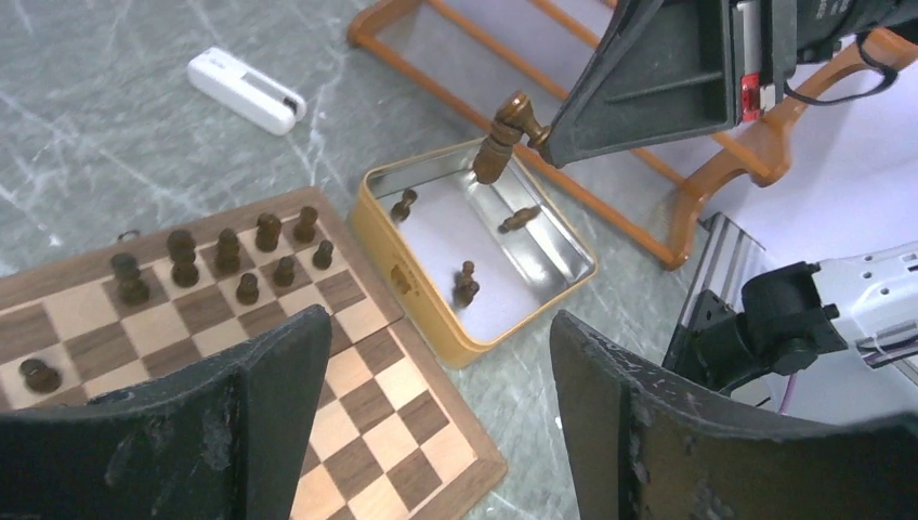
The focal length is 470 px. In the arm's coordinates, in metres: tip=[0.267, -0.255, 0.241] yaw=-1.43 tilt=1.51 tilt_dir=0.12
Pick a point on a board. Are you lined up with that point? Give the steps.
Board: pixel (403, 460)
Where the gripper would land, going straight down: (326, 457)
Gap right in the picture ≈ 0.053 m
Gap up in the picture ≈ 0.003 m
Picture right, in the arm's axes = (cos(yaw), sin(yaw)) = (cos(-1.43), sin(-1.43)) = (0.140, -0.990)
Picture up, in the arm's axes = (-sin(yaw), cos(yaw)) = (0.990, 0.140)
Move = gap right × picture right + gap up × picture up = 0.053 × (0.140, -0.990) + 0.003 × (0.990, 0.140) = (0.010, -0.052) m
Goal = tip + move = (0.267, -0.255) + (0.010, -0.052) = (0.277, -0.307) m
Length of the move = √(0.010² + (-0.052)²) = 0.053 m
Lined up (within 0.02 m)? 0.053 ≥ 0.02, so no
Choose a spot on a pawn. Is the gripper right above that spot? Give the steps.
Pawn: pixel (247, 291)
Where the gripper would land, going straight down: (326, 457)
Gap right in the picture ≈ -0.075 m
Gap up in the picture ≈ 0.097 m
Picture right, in the arm's axes = (cos(yaw), sin(yaw)) = (cos(-1.43), sin(-1.43)) = (0.140, -0.990)
Picture up, in the arm's axes = (-sin(yaw), cos(yaw)) = (0.990, 0.140)
Move = gap right × picture right + gap up × picture up = -0.075 × (0.140, -0.990) + 0.097 × (0.990, 0.140) = (0.086, 0.088) m
Goal = tip + move = (0.267, -0.255) + (0.086, 0.088) = (0.353, -0.167) m
Length of the move = √(0.086² + 0.088²) = 0.123 m
Lined up (within 0.02 m)? 0.123 ≥ 0.02, so no
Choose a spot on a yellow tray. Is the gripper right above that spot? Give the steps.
Yellow tray: pixel (534, 260)
Where the gripper would land, going straight down: (326, 457)
Gap right in the picture ≈ 0.187 m
Gap up in the picture ≈ 0.224 m
Picture right, in the arm's axes = (cos(yaw), sin(yaw)) = (cos(-1.43), sin(-1.43)) = (0.140, -0.990)
Picture up, in the arm's axes = (-sin(yaw), cos(yaw)) = (0.990, 0.140)
Move = gap right × picture right + gap up × picture up = 0.187 × (0.140, -0.990) + 0.224 × (0.990, 0.140) = (0.248, -0.154) m
Goal = tip + move = (0.267, -0.255) + (0.248, -0.154) = (0.515, -0.409) m
Length of the move = √(0.248² + (-0.154)²) = 0.292 m
Lined up (within 0.02 m)? 0.292 ≥ 0.02, so no
